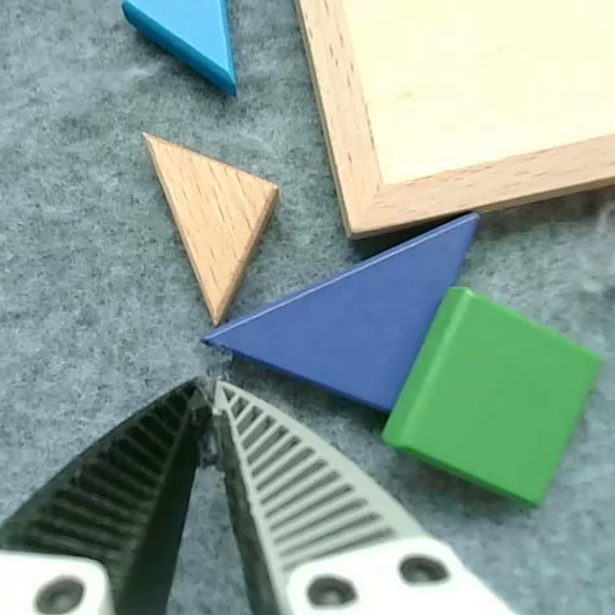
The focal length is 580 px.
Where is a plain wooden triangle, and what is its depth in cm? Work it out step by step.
Pixel: (215, 222)
Opposite edges: (177, 230), (278, 192)
Apparent span = sqrt((278 - 177)^2 + (230 - 192)^2) = 108 px
Actual span ≈ 2.5 cm
Depth = focal length * actual span / apparent span = 580 * 2.5 / 108 = 13.4 cm
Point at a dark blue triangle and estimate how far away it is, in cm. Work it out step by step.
Pixel: (365, 319)
Opposite edges: (339, 274), (396, 399)
Apparent span = sqrt((396 - 339)^2 + (399 - 274)^2) = 137 px
Actual span ≈ 2.9 cm
Depth = focal length * actual span / apparent span = 580 * 2.9 / 137 = 12.3 cm
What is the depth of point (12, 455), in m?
0.140
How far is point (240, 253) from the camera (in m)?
0.131
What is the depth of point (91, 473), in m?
0.096
